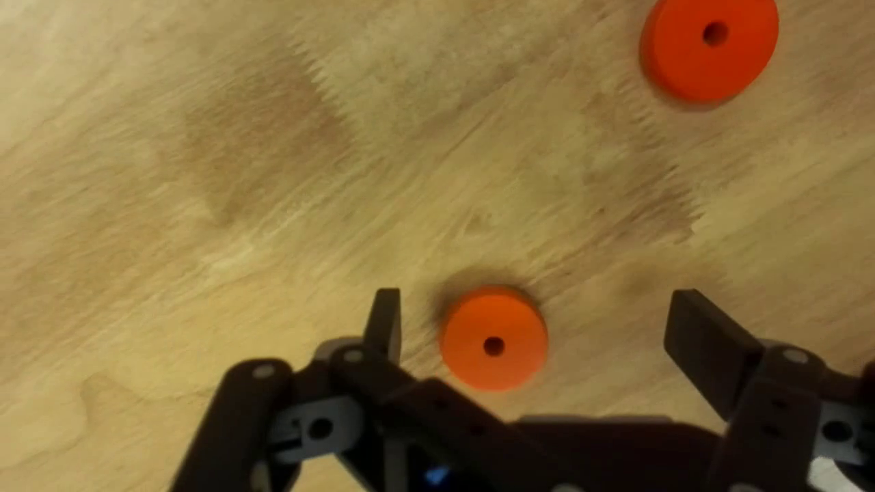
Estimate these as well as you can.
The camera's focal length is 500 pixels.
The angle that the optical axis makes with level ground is 77 deg.
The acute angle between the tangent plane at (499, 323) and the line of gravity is 86 deg.
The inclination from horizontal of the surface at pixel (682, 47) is 2 deg.
